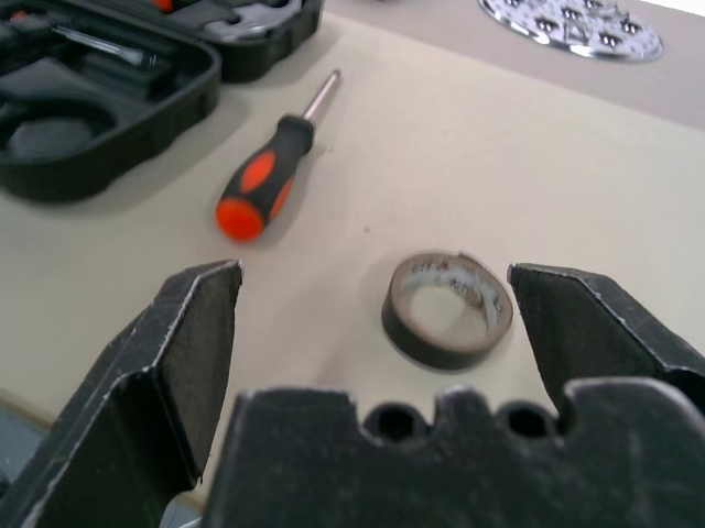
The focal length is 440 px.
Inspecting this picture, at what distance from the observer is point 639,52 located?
0.47 metres

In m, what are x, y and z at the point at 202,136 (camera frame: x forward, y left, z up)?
(0.246, 0.083, 0.071)

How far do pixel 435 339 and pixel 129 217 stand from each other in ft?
0.48

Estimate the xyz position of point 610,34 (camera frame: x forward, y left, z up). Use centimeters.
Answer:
(49.2, -30.1, 26.1)

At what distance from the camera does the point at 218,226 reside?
202 millimetres

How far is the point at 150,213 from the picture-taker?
201 millimetres

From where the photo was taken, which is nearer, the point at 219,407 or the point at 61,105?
the point at 219,407

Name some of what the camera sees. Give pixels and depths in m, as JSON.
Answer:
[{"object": "roll", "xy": [448, 308], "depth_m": 0.192}]

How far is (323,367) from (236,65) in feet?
0.72

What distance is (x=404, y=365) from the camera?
171 millimetres

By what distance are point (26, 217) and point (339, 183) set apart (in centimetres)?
14.8

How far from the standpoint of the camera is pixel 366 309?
186 millimetres

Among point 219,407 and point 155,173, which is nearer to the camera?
point 219,407

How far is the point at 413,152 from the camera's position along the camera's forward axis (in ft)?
0.89

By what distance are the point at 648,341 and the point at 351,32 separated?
389 millimetres

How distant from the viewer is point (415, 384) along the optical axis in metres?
0.17

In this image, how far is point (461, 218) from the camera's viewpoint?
0.24 meters

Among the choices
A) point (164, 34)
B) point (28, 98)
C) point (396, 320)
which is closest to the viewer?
point (396, 320)
